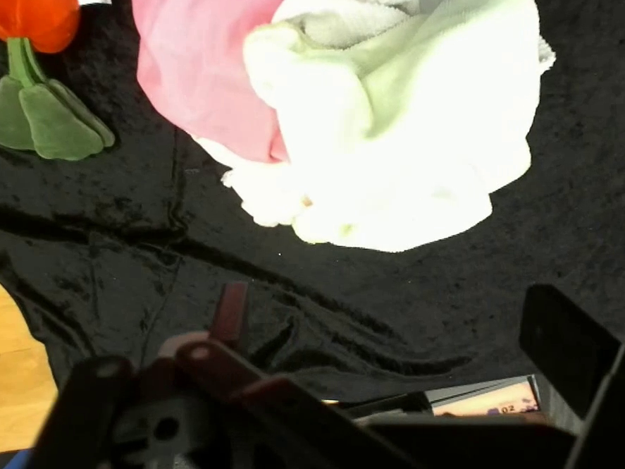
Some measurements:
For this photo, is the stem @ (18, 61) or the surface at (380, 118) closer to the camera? surface at (380, 118)
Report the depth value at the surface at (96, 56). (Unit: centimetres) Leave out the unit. 46.0
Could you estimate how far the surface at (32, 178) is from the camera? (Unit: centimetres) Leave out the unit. 51.0
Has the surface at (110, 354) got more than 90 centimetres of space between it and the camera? Nope.
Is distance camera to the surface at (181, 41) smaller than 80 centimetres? Yep.
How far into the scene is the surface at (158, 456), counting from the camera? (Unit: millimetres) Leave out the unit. 111
